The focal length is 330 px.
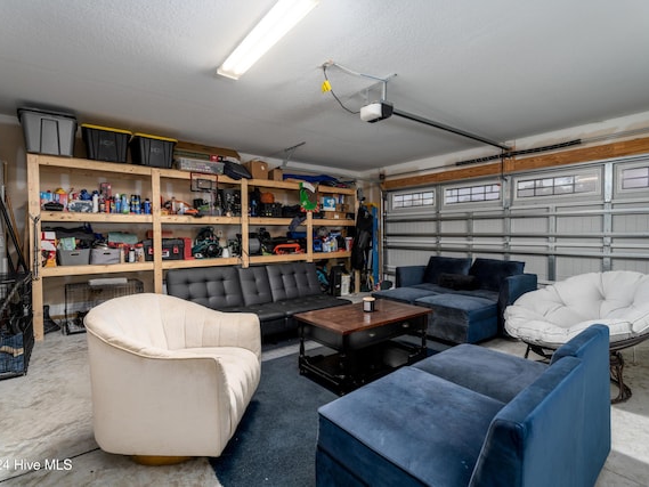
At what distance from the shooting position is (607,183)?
402 cm

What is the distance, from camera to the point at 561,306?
288 centimetres

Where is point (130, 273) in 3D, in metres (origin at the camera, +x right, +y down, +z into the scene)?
(-2.81, 0.43, 4.92)

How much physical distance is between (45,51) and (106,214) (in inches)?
78.7

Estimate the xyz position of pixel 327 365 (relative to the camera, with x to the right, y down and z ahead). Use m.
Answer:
(0.03, 1.05, 2.86)

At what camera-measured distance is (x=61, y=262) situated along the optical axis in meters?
3.98

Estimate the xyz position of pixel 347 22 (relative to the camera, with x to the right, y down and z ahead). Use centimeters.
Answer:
(15, -145, 217)

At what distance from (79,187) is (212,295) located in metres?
2.53

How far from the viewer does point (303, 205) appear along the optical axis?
588 cm

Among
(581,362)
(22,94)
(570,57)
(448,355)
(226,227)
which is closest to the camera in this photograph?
(581,362)

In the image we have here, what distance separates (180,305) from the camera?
8.02 feet

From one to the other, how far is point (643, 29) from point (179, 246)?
16.8 ft

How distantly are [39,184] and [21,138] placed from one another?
0.73 metres

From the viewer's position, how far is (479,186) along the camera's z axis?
17.8 feet

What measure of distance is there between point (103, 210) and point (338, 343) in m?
3.61

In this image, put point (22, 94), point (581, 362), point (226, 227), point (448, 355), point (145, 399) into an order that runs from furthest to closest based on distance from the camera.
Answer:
point (226, 227) → point (22, 94) → point (448, 355) → point (145, 399) → point (581, 362)

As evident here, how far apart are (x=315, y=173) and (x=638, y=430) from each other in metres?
5.86

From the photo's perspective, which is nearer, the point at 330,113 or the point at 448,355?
the point at 448,355

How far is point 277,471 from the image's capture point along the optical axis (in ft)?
5.58

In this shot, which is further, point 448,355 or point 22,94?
point 22,94

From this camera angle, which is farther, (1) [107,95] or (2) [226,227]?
(2) [226,227]

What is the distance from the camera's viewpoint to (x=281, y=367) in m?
3.01

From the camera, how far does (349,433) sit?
1304mm
